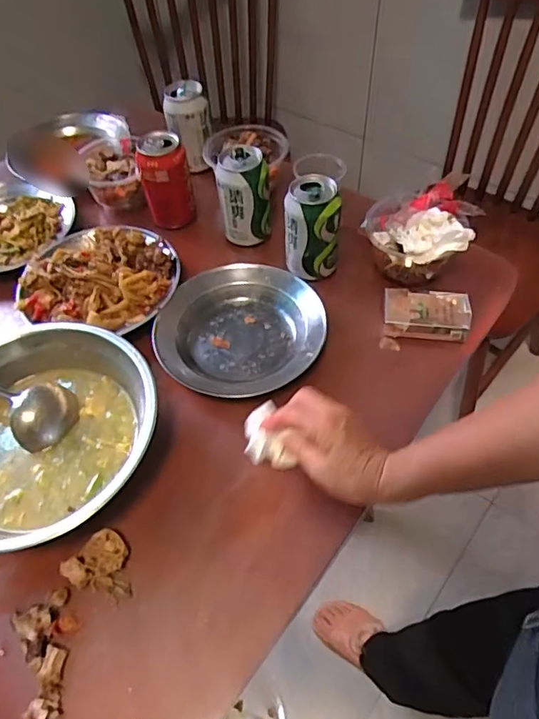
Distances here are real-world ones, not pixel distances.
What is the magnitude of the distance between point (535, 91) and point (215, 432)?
1073 mm

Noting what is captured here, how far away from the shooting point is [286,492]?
1.611 feet

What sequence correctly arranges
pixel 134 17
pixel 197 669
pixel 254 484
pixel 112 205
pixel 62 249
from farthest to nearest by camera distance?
pixel 134 17 > pixel 112 205 > pixel 62 249 > pixel 254 484 > pixel 197 669

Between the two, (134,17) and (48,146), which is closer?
(48,146)

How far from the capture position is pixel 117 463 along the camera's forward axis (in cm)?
48.6

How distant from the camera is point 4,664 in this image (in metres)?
0.41

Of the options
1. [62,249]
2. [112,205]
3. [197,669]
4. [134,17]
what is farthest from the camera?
[134,17]

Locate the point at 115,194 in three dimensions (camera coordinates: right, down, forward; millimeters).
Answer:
(-217, -231, 720)

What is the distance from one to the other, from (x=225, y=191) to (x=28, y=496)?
1.316 feet

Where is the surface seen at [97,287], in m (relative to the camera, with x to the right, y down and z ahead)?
(-0.204, -0.085, 0.603)

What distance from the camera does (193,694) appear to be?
15.27 inches

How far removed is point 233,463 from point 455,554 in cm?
85.6

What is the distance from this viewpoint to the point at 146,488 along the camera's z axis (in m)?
0.49

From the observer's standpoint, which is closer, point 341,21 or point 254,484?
point 254,484

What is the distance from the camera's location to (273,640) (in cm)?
40.5

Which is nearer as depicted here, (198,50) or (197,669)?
(197,669)

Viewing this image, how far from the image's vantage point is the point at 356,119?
1.52m

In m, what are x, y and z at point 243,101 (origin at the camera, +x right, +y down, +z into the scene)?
(-0.080, -0.782, 1.556)

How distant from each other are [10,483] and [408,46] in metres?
1.35

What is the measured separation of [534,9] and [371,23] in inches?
16.09

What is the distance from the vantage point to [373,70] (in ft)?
4.52

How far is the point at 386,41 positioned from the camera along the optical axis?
1.30 metres

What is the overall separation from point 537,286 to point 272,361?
88.5 centimetres
